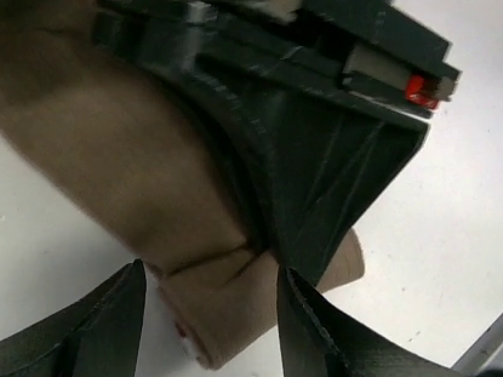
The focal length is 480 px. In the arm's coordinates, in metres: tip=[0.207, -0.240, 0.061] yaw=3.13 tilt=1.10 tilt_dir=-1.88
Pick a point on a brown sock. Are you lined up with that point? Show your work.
Brown sock: at (83, 115)
Where the gripper would land if it went straight down: (162, 276)
Offset right in the image ≈ -0.032 m
Offset up in the image ≈ 0.061 m
Image right, in the arm's axes = (cos(yaw), sin(yaw)) = (cos(3.13), sin(3.13)) = (-1.000, 0.012)
Image up, in the arm's axes = (-sin(yaw), cos(yaw)) = (-0.012, -1.000)
Move = offset right × image right + offset up × image up = -0.032 × (-1.000, 0.012) + 0.061 × (-0.012, -1.000) = (0.031, -0.061) m
Goal = tip + move = (0.207, -0.240) + (0.031, -0.061) = (0.238, -0.301) m
Distance to move = √(0.031² + (-0.061)²) = 0.068 m
Lined up (within 0.02 m)? 0.068 ≥ 0.02, so no
